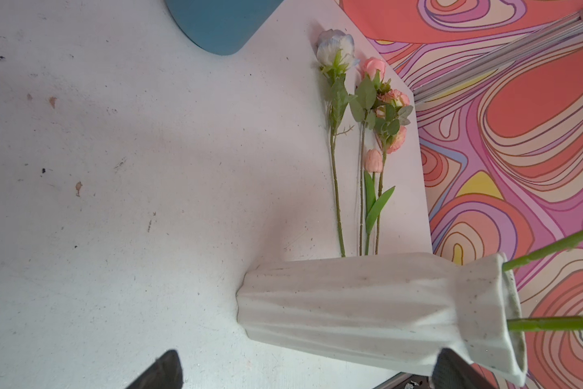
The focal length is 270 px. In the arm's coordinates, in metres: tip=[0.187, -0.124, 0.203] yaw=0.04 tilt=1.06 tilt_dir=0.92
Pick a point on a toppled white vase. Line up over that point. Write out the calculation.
Toppled white vase: at (377, 310)
Spot straight below the gripper: (125, 325)
Gap right in the image ≈ 0.096 m
Gap up in the image ≈ 0.011 m
Image right, in the arm's axes = (cos(yaw), sin(yaw)) = (cos(0.04), sin(0.04)) = (0.999, 0.040)
Image up, in the arm's axes = (-sin(yaw), cos(yaw)) = (-0.040, 0.999)
Move = gap right × image right + gap up × image up = 0.096 × (0.999, 0.040) + 0.011 × (-0.040, 0.999) = (0.095, 0.015) m
New position = tip + move = (0.187, -0.124) + (0.095, 0.015) = (0.282, -0.109) m
Length of the move = √(0.095² + 0.015²) = 0.096 m
Lined up before the move (within 0.02 m)? 0.096 ≥ 0.02, so no
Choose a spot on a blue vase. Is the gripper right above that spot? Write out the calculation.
Blue vase: at (220, 3)
Spot straight below the gripper: (125, 325)
Gap right in the image ≈ 0.020 m
Gap up in the image ≈ 0.273 m
Image right, in the arm's axes = (cos(yaw), sin(yaw)) = (cos(0.04), sin(0.04)) = (0.999, 0.040)
Image up, in the arm's axes = (-sin(yaw), cos(yaw)) = (-0.040, 0.999)
Move = gap right × image right + gap up × image up = 0.020 × (0.999, 0.040) + 0.273 × (-0.040, 0.999) = (0.009, 0.274) m
New position = tip + move = (0.187, -0.124) + (0.009, 0.274) = (0.196, 0.150) m
Length of the move = √(0.009² + 0.274²) = 0.274 m
Lined up (within 0.02 m)? 0.274 ≥ 0.02, so no
